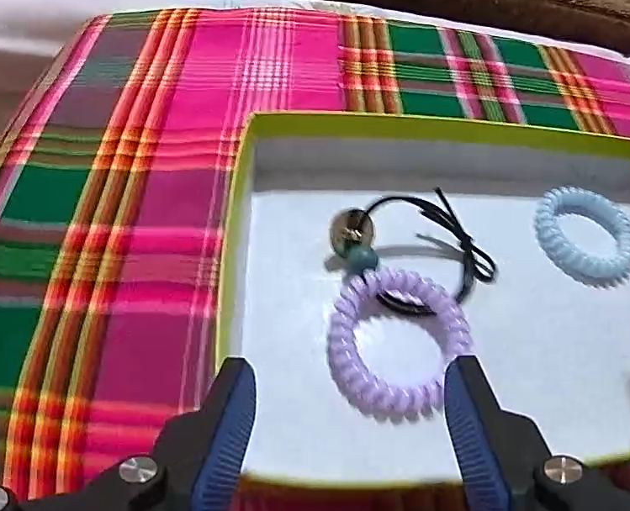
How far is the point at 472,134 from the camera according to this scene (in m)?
0.22

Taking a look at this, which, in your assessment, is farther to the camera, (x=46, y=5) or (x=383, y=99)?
(x=46, y=5)

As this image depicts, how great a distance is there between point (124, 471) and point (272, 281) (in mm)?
127

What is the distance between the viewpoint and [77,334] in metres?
0.18

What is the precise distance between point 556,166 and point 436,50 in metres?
0.12

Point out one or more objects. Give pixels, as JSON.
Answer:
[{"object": "purple coil band", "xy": [398, 345]}]

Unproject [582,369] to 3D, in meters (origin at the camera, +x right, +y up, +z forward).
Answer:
(0.106, -0.047, 0.184)

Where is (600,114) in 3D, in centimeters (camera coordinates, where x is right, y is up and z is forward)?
(18.4, 9.0, 28.9)

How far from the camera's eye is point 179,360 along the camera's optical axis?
179 millimetres

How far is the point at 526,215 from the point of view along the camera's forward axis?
0.754 ft

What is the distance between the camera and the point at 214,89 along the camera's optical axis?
272 millimetres

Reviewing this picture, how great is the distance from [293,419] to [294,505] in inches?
1.17

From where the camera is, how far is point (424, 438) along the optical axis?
0.545 feet

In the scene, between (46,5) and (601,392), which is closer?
(601,392)

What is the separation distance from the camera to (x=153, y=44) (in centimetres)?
29.4

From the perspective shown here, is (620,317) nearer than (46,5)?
Yes

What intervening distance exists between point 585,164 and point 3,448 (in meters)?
0.28

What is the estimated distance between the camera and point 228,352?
0.528 ft
